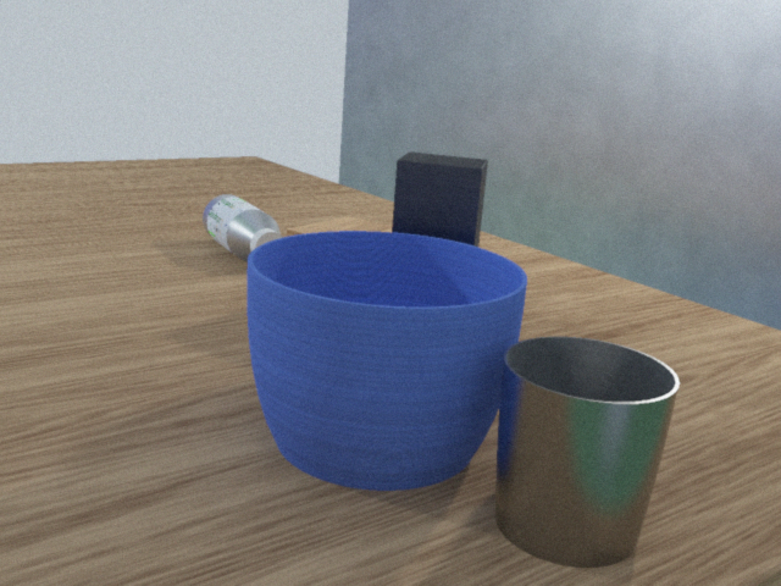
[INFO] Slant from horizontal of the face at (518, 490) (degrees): 86
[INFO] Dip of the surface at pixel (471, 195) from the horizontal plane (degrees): 90
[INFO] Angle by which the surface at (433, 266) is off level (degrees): 89
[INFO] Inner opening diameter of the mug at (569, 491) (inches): 3.0
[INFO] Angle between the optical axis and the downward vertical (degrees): 73
